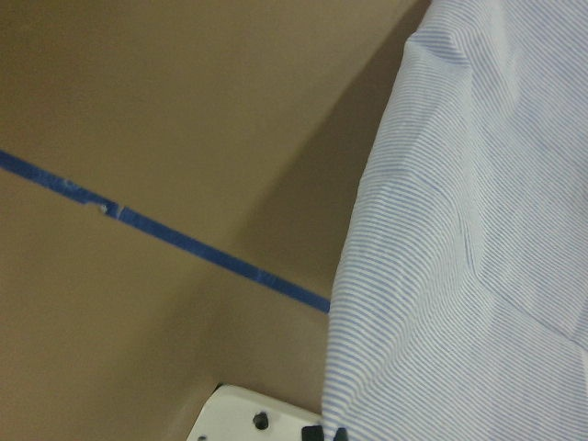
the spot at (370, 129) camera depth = 283 mm
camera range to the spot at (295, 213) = 285 mm
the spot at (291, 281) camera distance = 292 mm
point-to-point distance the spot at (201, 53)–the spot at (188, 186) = 82 mm
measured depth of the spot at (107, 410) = 285 mm
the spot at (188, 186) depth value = 272 mm
